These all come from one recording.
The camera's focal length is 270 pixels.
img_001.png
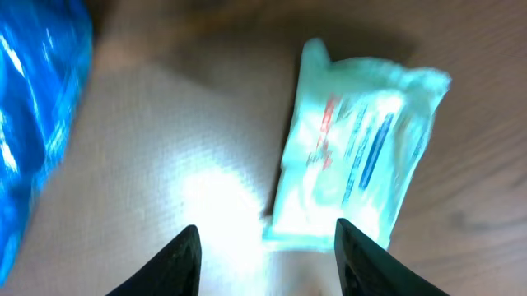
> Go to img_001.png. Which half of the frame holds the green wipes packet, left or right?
Right.
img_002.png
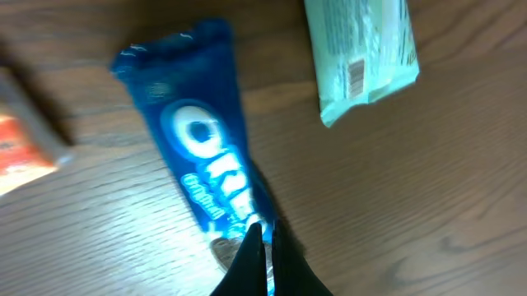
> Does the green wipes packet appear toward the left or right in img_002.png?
Right.
